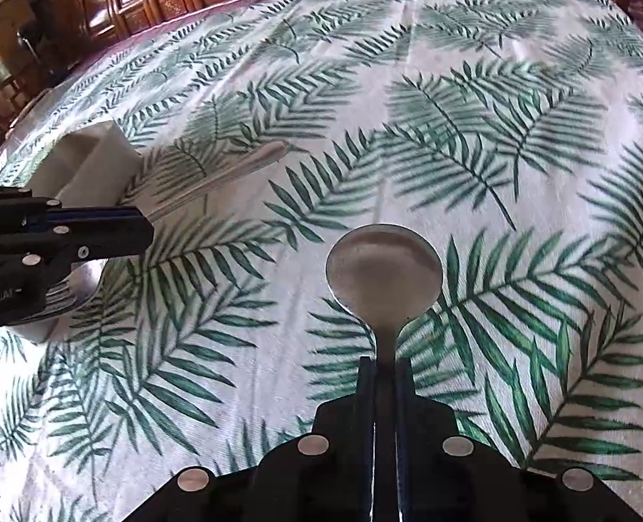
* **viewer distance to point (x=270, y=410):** 17.6 centimetres
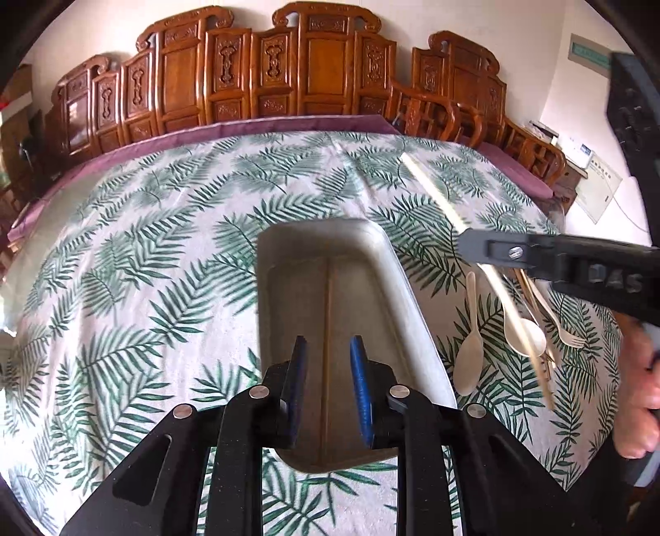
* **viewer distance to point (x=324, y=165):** 43.3 centimetres
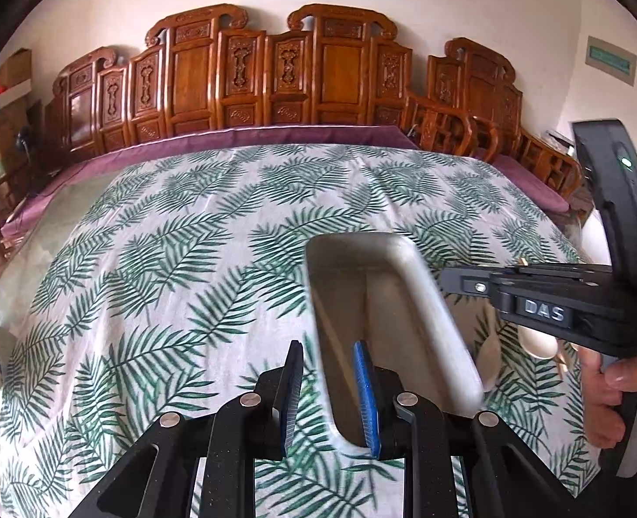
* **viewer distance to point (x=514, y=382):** 21.6 centimetres
